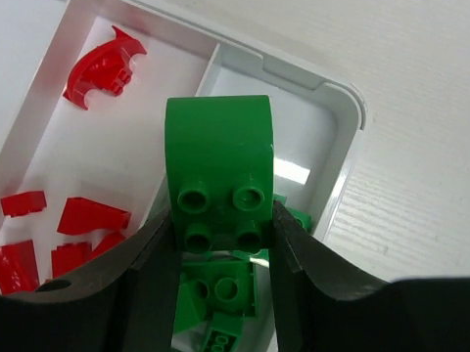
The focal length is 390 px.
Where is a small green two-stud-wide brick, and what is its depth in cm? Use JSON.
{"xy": [219, 137], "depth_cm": 12.1}
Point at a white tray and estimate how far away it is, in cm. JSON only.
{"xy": [10, 24], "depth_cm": 22.5}
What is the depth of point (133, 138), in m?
0.222
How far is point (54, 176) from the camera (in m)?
0.218
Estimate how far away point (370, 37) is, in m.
0.242
